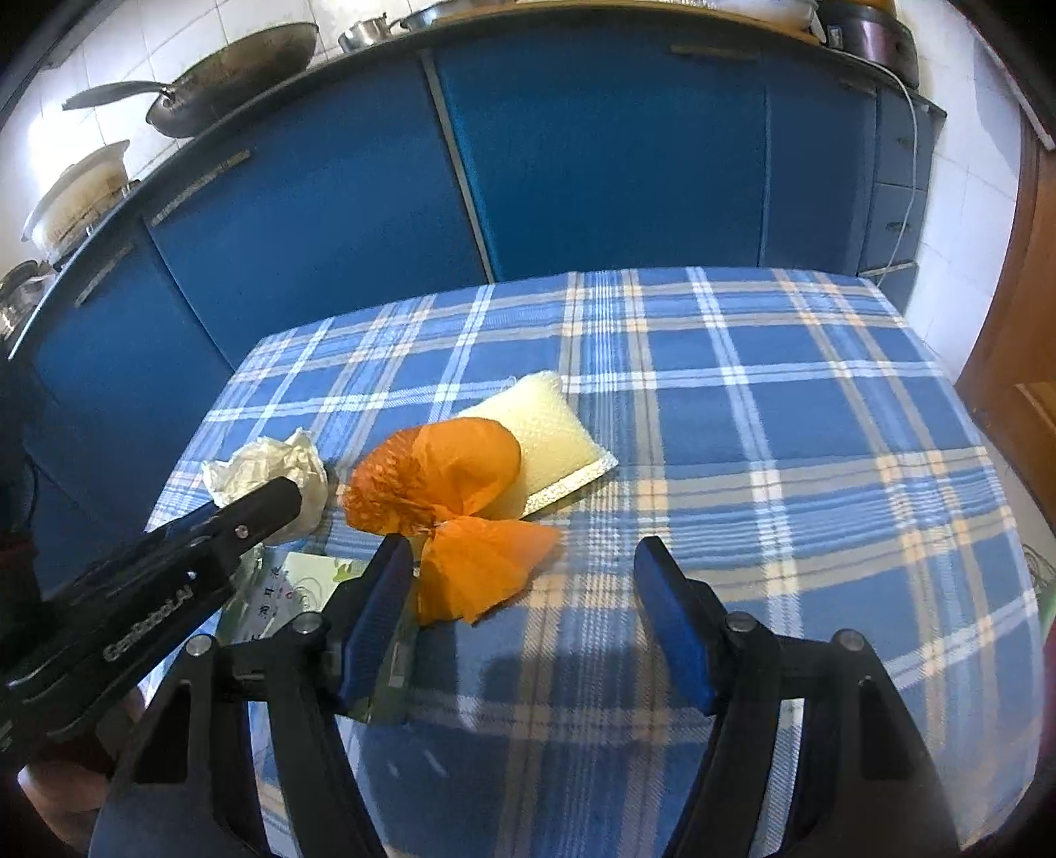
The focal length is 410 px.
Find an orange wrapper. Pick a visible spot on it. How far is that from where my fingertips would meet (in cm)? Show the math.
Where the fingertips would meet: pixel (526, 548), depth ≈ 12.9 cm
Orange wrapper: pixel (427, 484), depth ≈ 12.5 cm
Ahead = object depth − fingertip depth = 12.5 − 12.9 = -0.4 cm
Right of the fingertips ≈ -3.1 cm
Down from the fingertips ≈ -2.2 cm
Straight-line distance = √(ahead² + right² + down²) = √((-0.4)² + (-3.1)² + (-2.2)²) = 3.8 cm
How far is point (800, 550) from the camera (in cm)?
12.0
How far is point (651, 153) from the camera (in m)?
0.41
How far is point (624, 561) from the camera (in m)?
0.14
